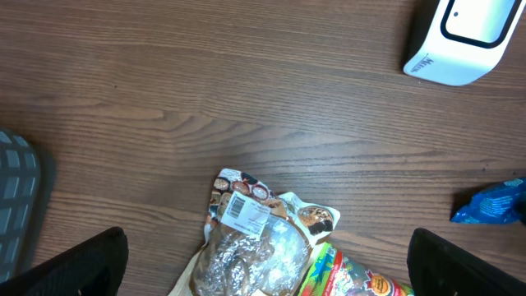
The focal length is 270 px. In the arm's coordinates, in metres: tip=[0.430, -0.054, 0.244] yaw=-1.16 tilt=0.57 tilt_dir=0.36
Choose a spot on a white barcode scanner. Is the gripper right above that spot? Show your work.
White barcode scanner: pixel (461, 36)
Going straight down, the gripper lands at: (257, 198)
Gap right in the picture ≈ 0.226 m
Gap up in the picture ≈ 0.184 m
Picture right, in the arm's axes = (cos(yaw), sin(yaw)) = (cos(-1.16), sin(-1.16)) = (0.399, -0.917)
Picture up, in the arm's axes = (-sin(yaw), cos(yaw)) = (0.917, 0.399)
Move = gap right · picture right + gap up · picture up = 0.226 · (0.399, -0.917) + 0.184 · (0.917, 0.399) = (0.259, -0.134) m
Goal = tip + move = (0.430, -0.054) + (0.259, -0.134) = (0.689, -0.188) m
Distance to move = √(0.259² + (-0.134)²) = 0.292 m
Lined up (within 0.02 m)? 0.292 ≥ 0.02, so no
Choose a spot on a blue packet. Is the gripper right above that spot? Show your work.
Blue packet: pixel (491, 209)
Going straight down, the gripper lands at: (257, 198)
Gap right in the picture ≈ 0.285 m
Gap up in the picture ≈ -0.012 m
Picture right, in the arm's axes = (cos(yaw), sin(yaw)) = (cos(-1.16), sin(-1.16)) = (0.399, -0.917)
Picture up, in the arm's axes = (-sin(yaw), cos(yaw)) = (0.917, 0.399)
Move = gap right · picture right + gap up · picture up = 0.285 · (0.399, -0.917) + (-0.012) · (0.917, 0.399) = (0.103, -0.266) m
Goal = tip + move = (0.430, -0.054) + (0.103, -0.266) = (0.533, -0.320) m
Distance to move = √(0.103² + (-0.266)²) = 0.285 m
Lined up (within 0.02 m)? 0.285 ≥ 0.02, so no
